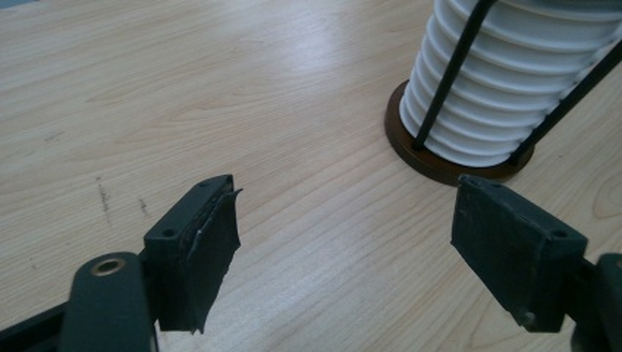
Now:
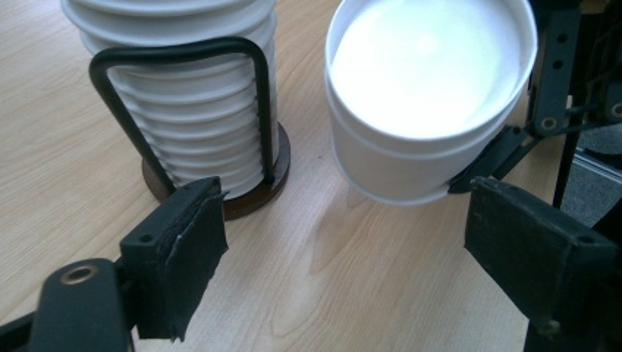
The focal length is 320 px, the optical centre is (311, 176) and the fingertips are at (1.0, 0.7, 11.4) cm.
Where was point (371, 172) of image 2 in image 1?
out of view
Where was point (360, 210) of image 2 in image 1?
[609, 224]
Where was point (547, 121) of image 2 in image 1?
out of view
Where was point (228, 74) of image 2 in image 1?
[603, 27]
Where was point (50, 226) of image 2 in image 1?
[301, 142]
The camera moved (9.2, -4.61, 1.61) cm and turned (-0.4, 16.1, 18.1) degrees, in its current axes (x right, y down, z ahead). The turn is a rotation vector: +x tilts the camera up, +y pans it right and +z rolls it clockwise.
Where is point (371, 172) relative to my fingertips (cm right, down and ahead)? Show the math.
Same point in image 1: out of view, so can't triangulate
Depth ~ 13.9 cm
Right of the camera = (x - centre x) * depth / focal length = (371 - 311) * 13.9 / 320 = 2.6 cm
Down from the camera = (y - centre y) * depth / focal length = (172 - 176) * 13.9 / 320 = -0.2 cm
Offset = (right, down, depth) - fingertips = (2.6, -0.2, 13.9) - (1.0, 0.7, 11.4) = (1.6, -0.9, 2.5) cm
Between the fingers? no
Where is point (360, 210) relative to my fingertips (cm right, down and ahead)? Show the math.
Same point in image 1: (609, 224)
Lens distortion: small
With the camera's turn undone = (609, 224) rotated by (0.4, -16.1, -18.1) degrees = (474, 148)
Disparity in x = 474 - 360 = 114 px
Pixels from centre = 474 - 311 = 163 px
Depth = (focal length * move right - pixels from centre * move ahead) / disparity = (320 * 9.2 - 163 * 1.61) / 114 = (2944 - 262.43) / 114 = 2681.57 / 114 = 23.5 cm
Right of the camera = (x - centre x) * depth / focal length = (360 - 311) * 23.5 / 320 = 3.6 cm
Down from the camera = (y - centre y) * depth / focal length = (210 - 176) * 23.5 / 320 = 2.5 cm
Offset = (right, down, depth) - fingertips = (3.6, 2.5, 23.5) - (1.0, 0.7, 11.4) = (2.6, 1.8, 12.1) cm
Between the fingers? no
